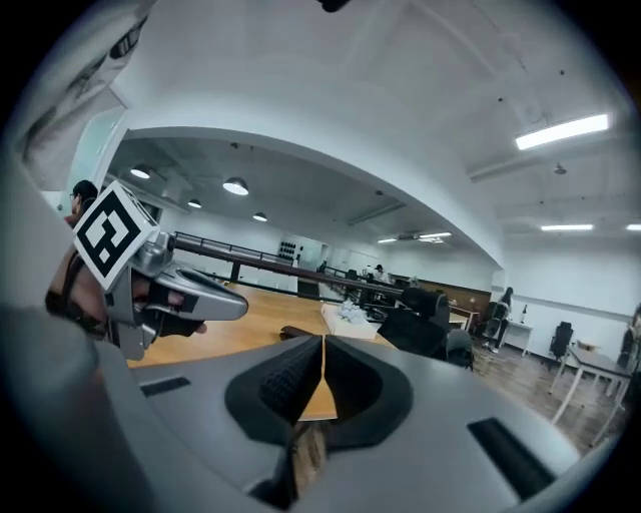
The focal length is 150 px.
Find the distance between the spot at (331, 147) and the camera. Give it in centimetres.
135.1 cm

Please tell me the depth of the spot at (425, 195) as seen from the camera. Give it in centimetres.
170.6 cm

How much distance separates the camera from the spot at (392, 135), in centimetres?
158.3 cm

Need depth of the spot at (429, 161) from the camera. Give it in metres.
1.769 m

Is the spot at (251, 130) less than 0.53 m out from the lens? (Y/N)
N

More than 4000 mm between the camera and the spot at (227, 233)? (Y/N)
Y

